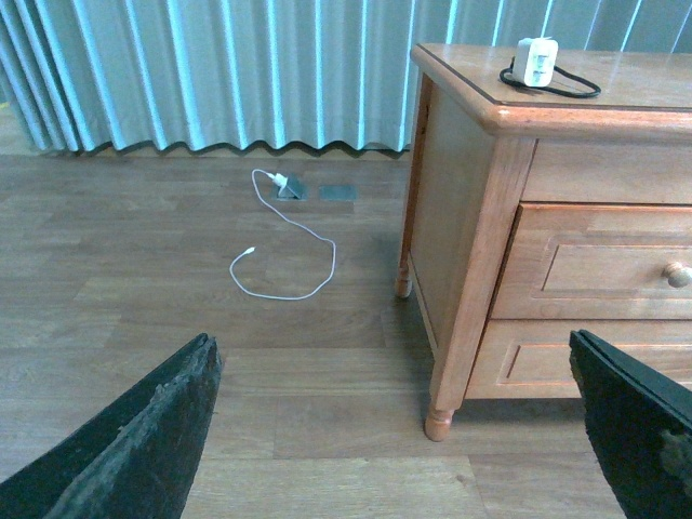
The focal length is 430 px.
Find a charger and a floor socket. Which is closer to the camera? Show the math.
Charger: pixel (535, 62), depth ~ 38.1 cm
Floor socket: pixel (337, 191), depth ~ 147.4 cm
Depths: 38.1 < 147.4
Closer to the camera: charger
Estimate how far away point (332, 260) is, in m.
1.107
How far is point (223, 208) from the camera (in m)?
1.348
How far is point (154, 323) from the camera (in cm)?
89.3
